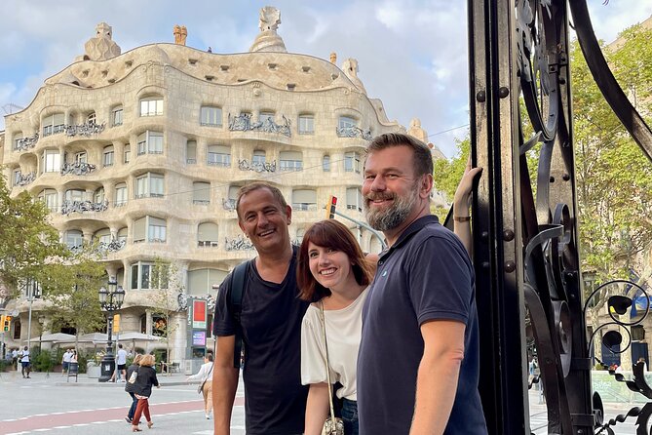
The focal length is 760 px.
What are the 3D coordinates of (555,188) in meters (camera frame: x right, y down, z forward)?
(0.75, -0.09, 2.49)

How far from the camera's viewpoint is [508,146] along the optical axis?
1.69 metres

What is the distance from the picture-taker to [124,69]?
58562 mm

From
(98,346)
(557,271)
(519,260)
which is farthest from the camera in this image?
(98,346)

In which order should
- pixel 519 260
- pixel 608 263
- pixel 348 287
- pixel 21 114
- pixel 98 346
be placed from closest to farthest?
1. pixel 519 260
2. pixel 348 287
3. pixel 608 263
4. pixel 98 346
5. pixel 21 114

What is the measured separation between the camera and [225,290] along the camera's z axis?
3180 millimetres

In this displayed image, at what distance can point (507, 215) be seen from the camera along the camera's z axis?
166 centimetres

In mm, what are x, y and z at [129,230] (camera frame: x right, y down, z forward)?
(-13285, 888, 51438)

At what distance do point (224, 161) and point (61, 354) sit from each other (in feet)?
57.1

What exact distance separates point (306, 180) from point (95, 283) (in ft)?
54.3

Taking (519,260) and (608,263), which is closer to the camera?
(519,260)

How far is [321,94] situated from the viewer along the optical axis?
56625mm

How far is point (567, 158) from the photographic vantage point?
2.45 metres

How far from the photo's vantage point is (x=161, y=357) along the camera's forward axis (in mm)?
47469

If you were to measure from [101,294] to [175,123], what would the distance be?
22.4m

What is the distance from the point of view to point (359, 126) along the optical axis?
56.8 m

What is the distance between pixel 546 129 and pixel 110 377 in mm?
32761

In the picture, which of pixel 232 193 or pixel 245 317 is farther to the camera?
pixel 232 193

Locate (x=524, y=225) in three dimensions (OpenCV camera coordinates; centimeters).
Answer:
(49, 2, 189)

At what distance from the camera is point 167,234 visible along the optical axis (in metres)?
51.2

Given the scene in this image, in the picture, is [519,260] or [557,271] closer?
[519,260]

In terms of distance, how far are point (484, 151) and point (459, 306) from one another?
352 mm

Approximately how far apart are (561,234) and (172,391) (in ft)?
84.0
